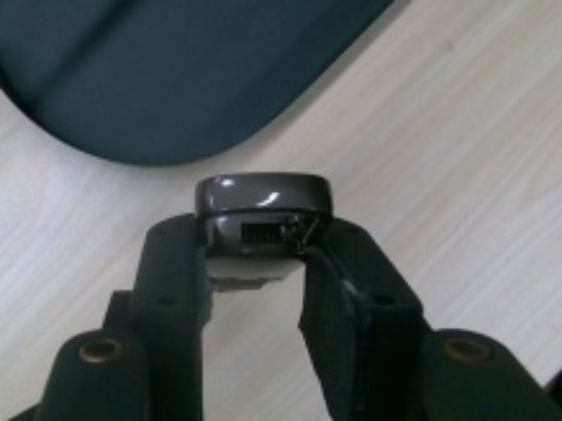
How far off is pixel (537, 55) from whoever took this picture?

Approximately 28.4cm

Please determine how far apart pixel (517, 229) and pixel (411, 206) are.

Approximately 5.3cm

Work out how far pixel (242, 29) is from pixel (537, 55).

Approximately 14.1cm

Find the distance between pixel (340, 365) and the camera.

Approximately 8.6cm

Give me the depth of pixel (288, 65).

Approximately 26.0cm

